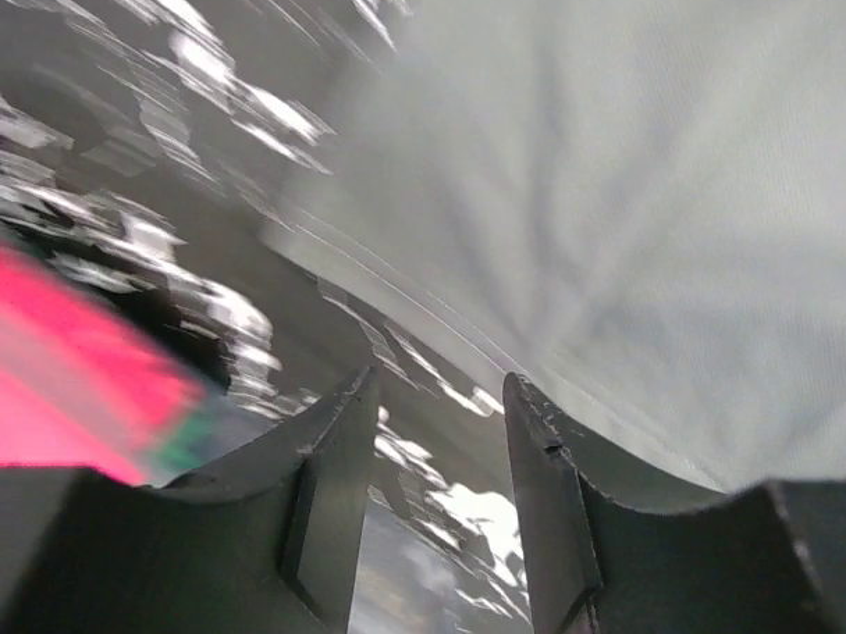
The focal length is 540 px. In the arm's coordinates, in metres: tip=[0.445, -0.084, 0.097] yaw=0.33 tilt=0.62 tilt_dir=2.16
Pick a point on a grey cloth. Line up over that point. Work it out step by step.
Grey cloth: pixel (610, 188)
Where the gripper would land: (477, 314)
Gap right in the picture ≈ 0.048 m
Gap up in the picture ≈ 0.052 m
Picture right, in the arm's axes = (cos(yaw), sin(yaw)) = (cos(0.33), sin(0.33)) = (0.946, 0.324)
Picture up, in the arm's axes = (-sin(yaw), cos(yaw)) = (-0.324, 0.946)
Move = gap right * picture right + gap up * picture up = 0.048 * (0.946, 0.324) + 0.052 * (-0.324, 0.946) = (0.029, 0.065) m
Goal = tip + move = (0.445, -0.084) + (0.029, 0.065) = (0.474, -0.019) m
Distance to move = sqrt(0.029^2 + 0.065^2) = 0.071 m
Already lined up (within 0.02 m)? 0.071 >= 0.02, so no
